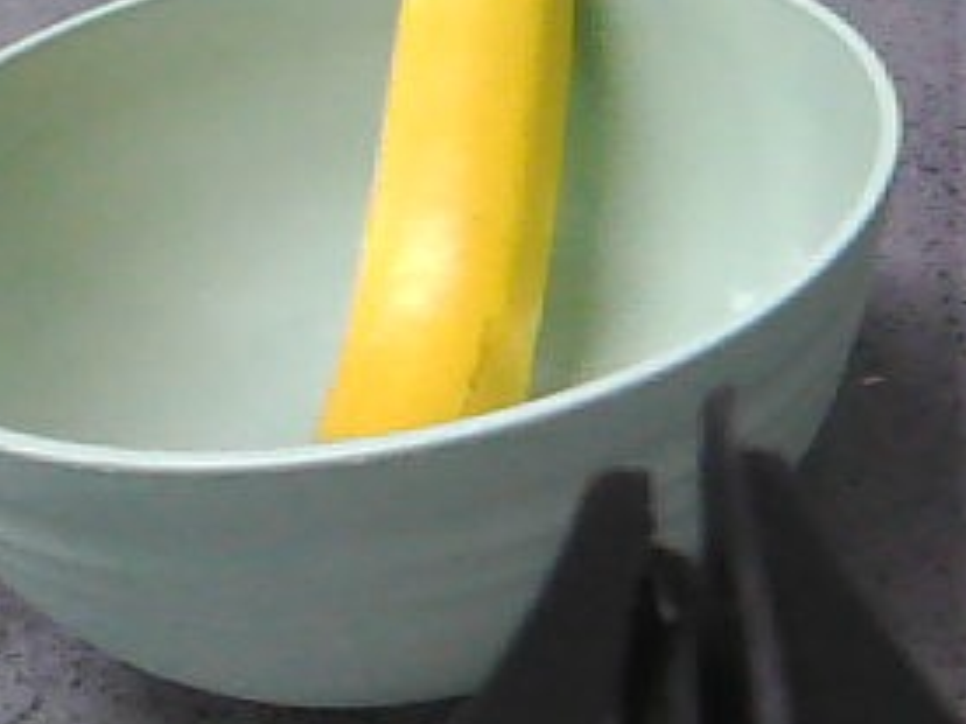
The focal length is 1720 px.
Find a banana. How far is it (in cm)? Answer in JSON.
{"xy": [446, 306], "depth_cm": 34.4}
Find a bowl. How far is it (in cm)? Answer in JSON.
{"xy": [82, 271], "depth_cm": 38.1}
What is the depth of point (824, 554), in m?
0.099
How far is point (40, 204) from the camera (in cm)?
37.5
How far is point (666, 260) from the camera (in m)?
0.407
